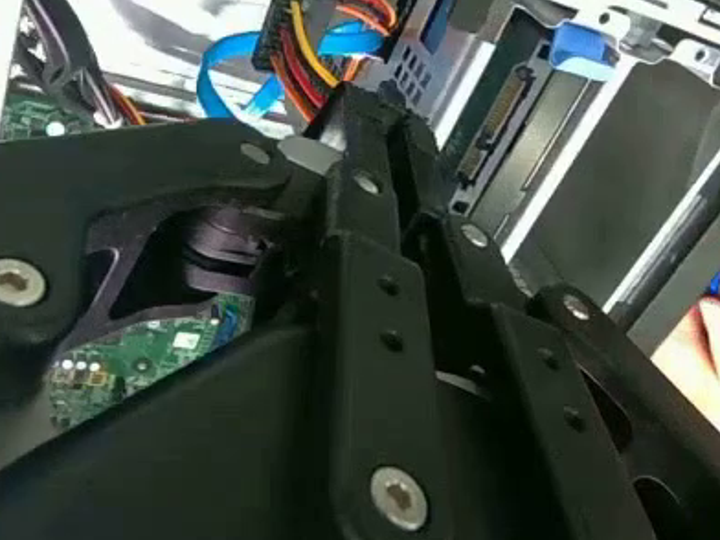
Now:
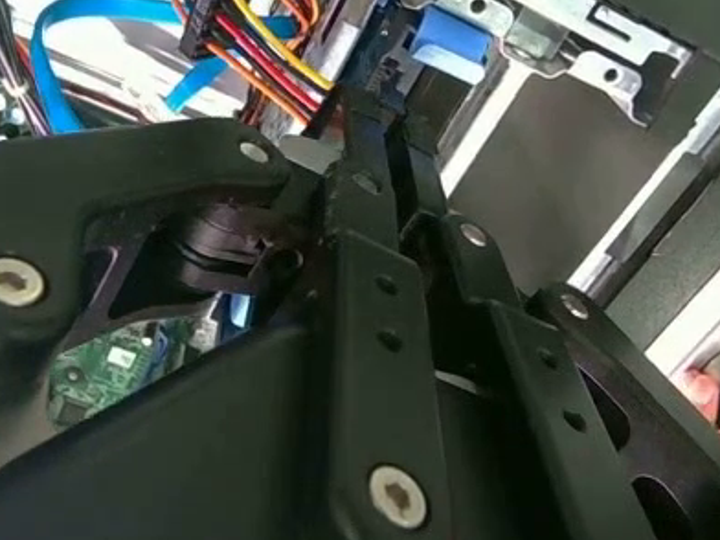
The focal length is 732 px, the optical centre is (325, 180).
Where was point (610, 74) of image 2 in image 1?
[699, 54]
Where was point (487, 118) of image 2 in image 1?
[601, 102]
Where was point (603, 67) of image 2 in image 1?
[694, 50]
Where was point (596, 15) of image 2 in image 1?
[704, 17]
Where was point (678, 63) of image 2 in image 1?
out of view
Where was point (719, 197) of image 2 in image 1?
out of view
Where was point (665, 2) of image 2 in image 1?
out of view
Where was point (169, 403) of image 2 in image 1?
on the gripper
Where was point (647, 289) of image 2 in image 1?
out of view
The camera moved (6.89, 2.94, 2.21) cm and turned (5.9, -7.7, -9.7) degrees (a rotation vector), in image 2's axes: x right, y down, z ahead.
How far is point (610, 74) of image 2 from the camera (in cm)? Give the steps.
Same point in image 1: (699, 54)
Lens distortion: small
Corrected for the turn = (699, 54) rotated by (-5.9, 7.7, 9.7) degrees = (840, 201)
Parallax in x = 840 − 610 = 230 px
Pixels from centre = 840 − 325 = 515 px
Depth = (focal length × move right − pixels from centre × move ahead) / parallax = (732 × 6.89 − 515 × 2.21) / 230 = (5043.48 − 1138.15) / 230 = 3905.33 / 230 = 17.0 cm
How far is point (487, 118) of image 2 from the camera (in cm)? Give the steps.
Same point in image 1: (601, 102)
Lens distortion: small
Corrected for the turn = (601, 102) rotated by (-5.9, 7.7, 9.7) degrees = (722, 234)
Parallax in x = 722 − 487 = 235 px
Pixels from centre = 722 − 325 = 397 px
Depth = (focal length × move right − pixels from centre × move ahead) / parallax = (732 × 6.89 − 397 × 2.21) / 235 = (5043.48 − 877.37) / 235 = 4166.11 / 235 = 17.7 cm
